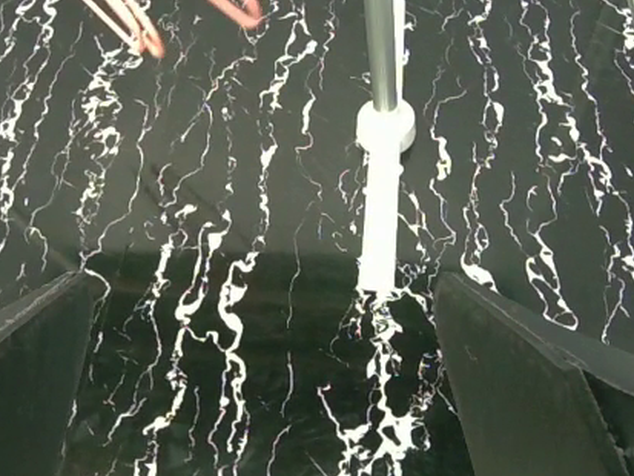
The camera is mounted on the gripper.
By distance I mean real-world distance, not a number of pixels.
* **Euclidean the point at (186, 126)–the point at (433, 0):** 13.1 in
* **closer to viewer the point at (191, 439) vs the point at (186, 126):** The point at (191, 439)
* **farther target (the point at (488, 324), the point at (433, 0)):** The point at (433, 0)
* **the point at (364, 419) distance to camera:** 19.3 in
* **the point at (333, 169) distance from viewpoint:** 24.0 in
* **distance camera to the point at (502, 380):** 4.4 in
